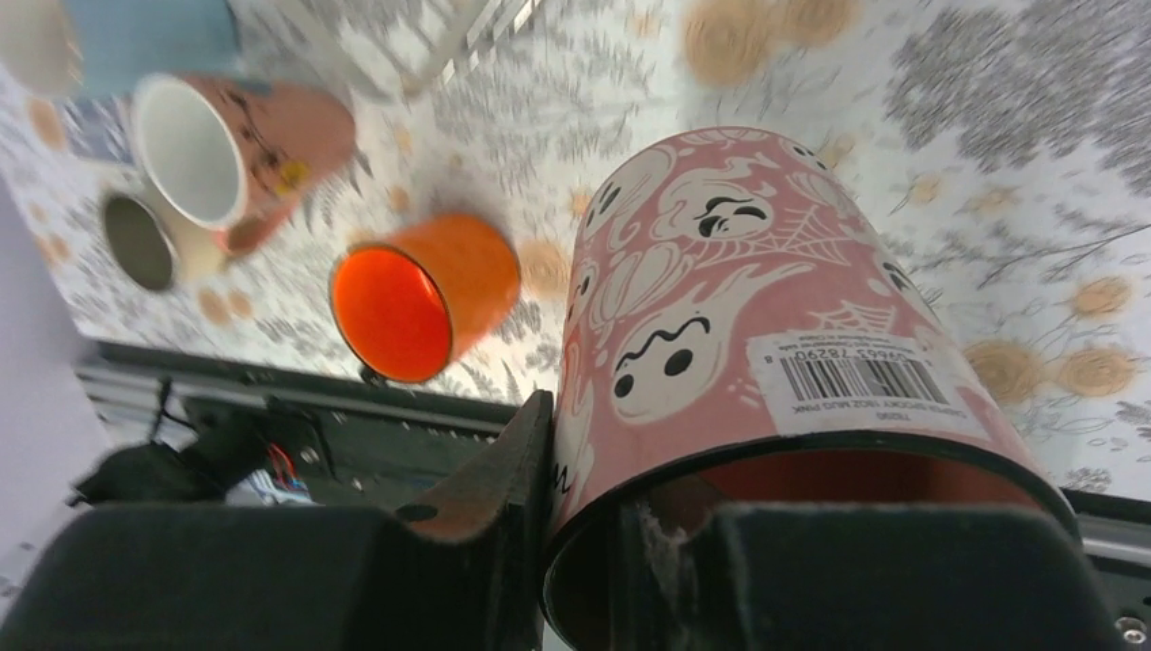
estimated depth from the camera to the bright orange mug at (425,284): 34.5 centimetres.
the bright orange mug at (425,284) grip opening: 7.6 centimetres.
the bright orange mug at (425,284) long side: 11.6 centimetres.
